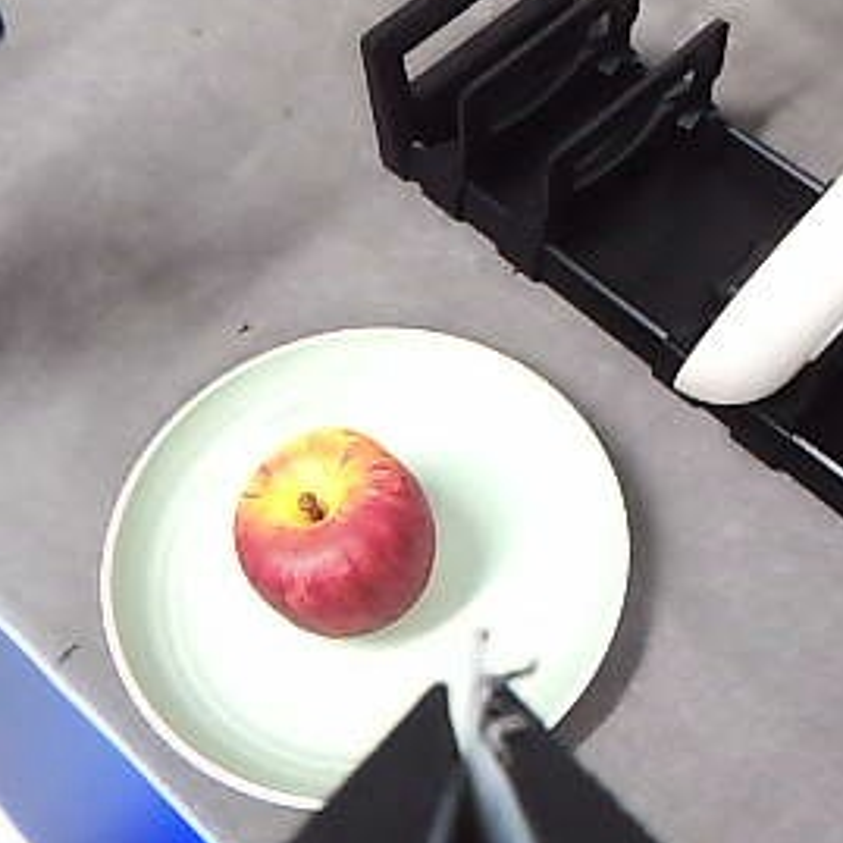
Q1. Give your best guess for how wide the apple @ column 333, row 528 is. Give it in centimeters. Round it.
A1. I'd say 7 cm.

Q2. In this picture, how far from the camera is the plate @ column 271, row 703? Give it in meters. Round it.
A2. The depth is 0.52 m.

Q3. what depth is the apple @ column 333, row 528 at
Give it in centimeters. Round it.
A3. Somewhere near 49 cm.

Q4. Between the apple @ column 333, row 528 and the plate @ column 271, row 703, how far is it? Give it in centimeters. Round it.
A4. Close to 8 cm.

